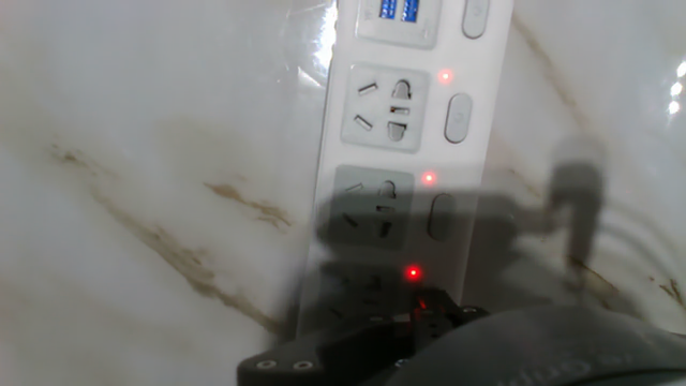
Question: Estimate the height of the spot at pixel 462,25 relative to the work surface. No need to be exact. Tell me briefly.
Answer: It's 0.03 metres up.

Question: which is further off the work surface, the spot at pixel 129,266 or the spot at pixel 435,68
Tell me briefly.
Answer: The spot at pixel 435,68 is higher.

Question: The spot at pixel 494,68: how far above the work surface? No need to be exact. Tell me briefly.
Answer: Its height is 0.03 metres.

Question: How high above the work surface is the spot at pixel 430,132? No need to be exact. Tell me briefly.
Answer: It's 0.03 metres up.

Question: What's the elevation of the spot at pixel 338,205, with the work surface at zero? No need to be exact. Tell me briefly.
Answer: Its height is 0.03 metres.

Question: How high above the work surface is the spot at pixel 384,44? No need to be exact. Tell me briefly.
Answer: Its height is 0.03 metres.

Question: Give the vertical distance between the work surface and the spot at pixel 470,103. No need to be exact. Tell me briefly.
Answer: Its height is 0.03 metres.

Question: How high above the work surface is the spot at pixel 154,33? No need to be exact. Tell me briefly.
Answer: Its height is 0.00 metres.

